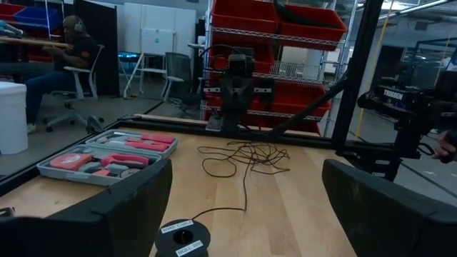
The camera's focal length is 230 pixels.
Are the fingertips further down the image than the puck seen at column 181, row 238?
No.

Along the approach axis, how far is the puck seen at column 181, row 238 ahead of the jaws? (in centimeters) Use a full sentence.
Measured along the approach axis, the fingertips are short of the puck seen at column 181, row 238 by 12.8 centimetres.

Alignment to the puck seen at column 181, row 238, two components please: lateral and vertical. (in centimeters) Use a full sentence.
Along its own axes, the gripper should go toward the puck seen at column 181, row 238 by 7.1 centimetres to the left and 17.0 centimetres down.

